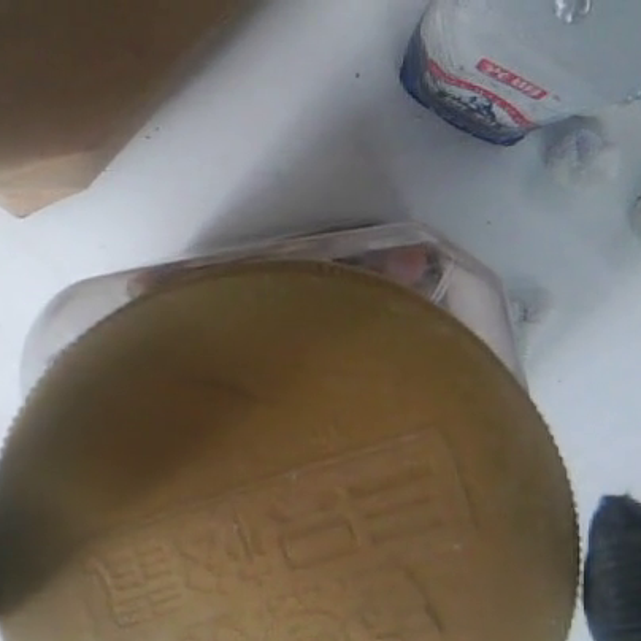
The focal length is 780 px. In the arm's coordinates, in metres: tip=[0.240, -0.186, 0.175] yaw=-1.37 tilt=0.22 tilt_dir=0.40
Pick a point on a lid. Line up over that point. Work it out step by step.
Lid: at (281, 538)
Going straight down, the gripper lands at: (287, 553)
Offset right in the picture ≈ -0.001 m
Offset up in the picture ≈ 0.005 m
Picture right, in the arm's axes = (cos(yaw), sin(yaw)) = (cos(-1.37), sin(-1.37)) = (0.199, -0.980)
Picture up, in the arm's axes = (-sin(yaw), cos(yaw)) = (0.980, 0.199)
Move = offset right × picture right + offset up × picture up = -0.001 × (0.199, -0.980) + 0.005 × (0.980, 0.199) = (0.005, 0.002) m
New position = tip + move = (0.240, -0.186) + (0.005, 0.002) = (0.245, -0.184) m
Length of the move = √(0.005² + 0.002²) = 0.005 m
Lined up before moving (within 0.02 m)? 0.005 < 0.02, so yes
